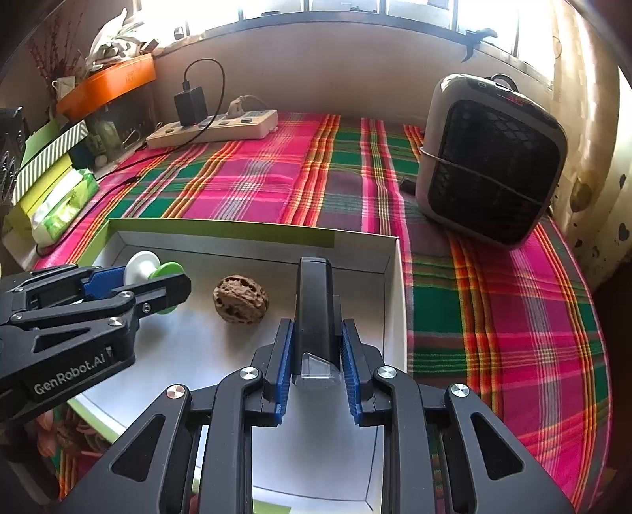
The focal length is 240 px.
### Could you work out the distance between the walnut near (241, 299) and the small space heater near (494, 158)?
About 0.186 m.

### What depth would a depth sensor at the camera report for the small space heater near (494, 158)?
Depth: 0.122 m.

### Where along the depth axis is the walnut near (241, 299), counting from the camera?
Close to 0.122 m.

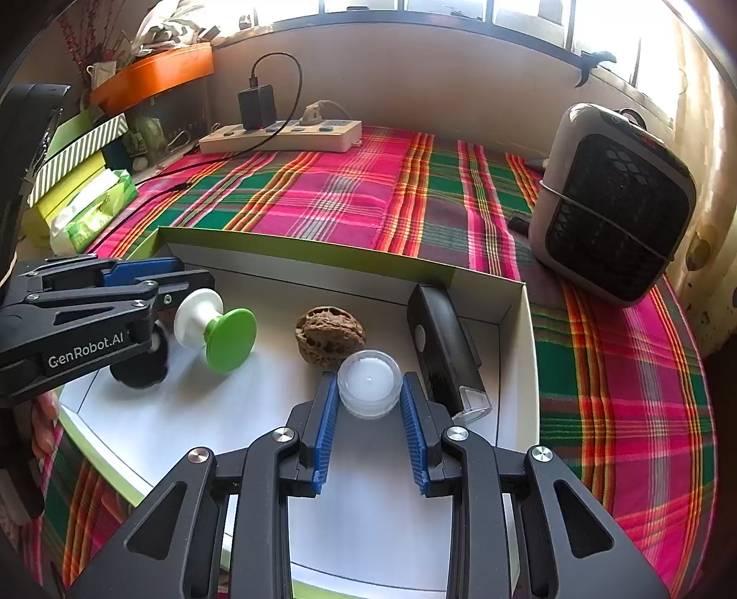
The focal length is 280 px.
### Could you work out the distance between the bumpy walnut near (330, 340) and the white box near (516, 300)?
About 0.093 m.

### What depth would a depth sensor at the camera report for the white box near (516, 300)?
Depth: 0.129 m.

### Where along the depth axis is the bumpy walnut near (330, 340), counting from the camera?
Close to 0.118 m.

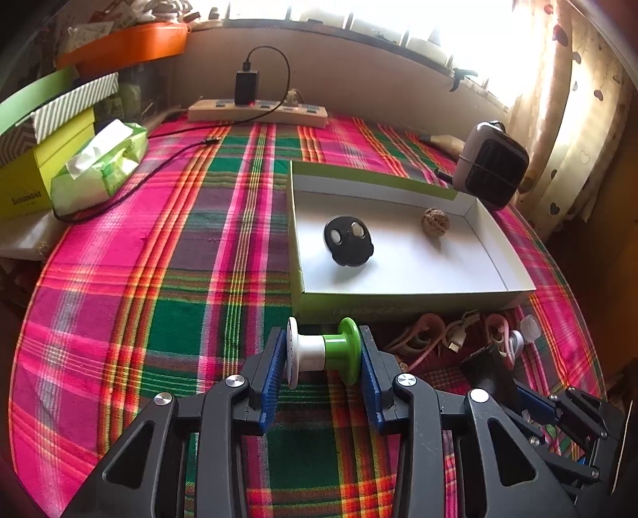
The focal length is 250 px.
### Could you work out the distance between the surface at (434, 155) and the surface at (280, 418)?
About 0.543 m.

### What depth would a depth sensor at the camera report for the surface at (434, 155)?
Depth: 0.447 m.

### Where along the depth axis is the surface at (280, 418), counting from the camera?
Close to 0.113 m.

